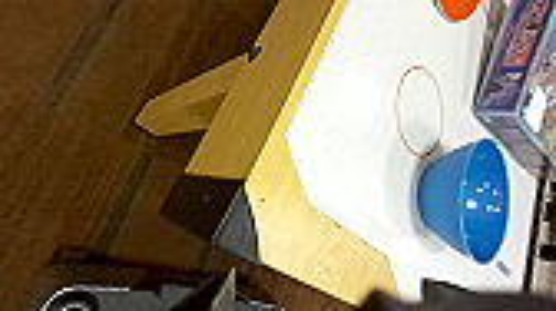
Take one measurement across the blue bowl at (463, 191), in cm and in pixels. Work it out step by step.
True size ≈ 12.6 cm
Endpoints: (463, 147), (463, 253)
Size in pixels = 253 - 147 = 106 px
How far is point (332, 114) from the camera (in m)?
0.32
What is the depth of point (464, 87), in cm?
49.6
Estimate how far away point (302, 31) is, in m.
0.29
